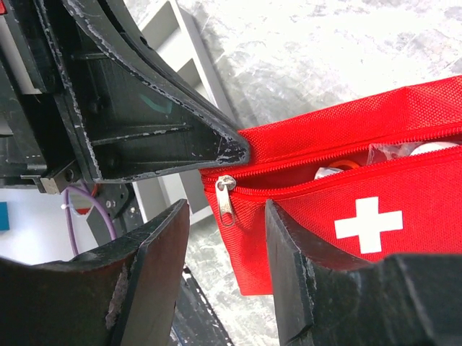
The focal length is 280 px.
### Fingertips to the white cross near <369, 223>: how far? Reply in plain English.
Looks like 7.8 cm.

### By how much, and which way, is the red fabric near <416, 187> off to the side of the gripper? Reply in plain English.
9.8 cm right, approximately.

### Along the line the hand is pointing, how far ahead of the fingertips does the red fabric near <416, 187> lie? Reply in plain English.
Approximately 0.6 cm.

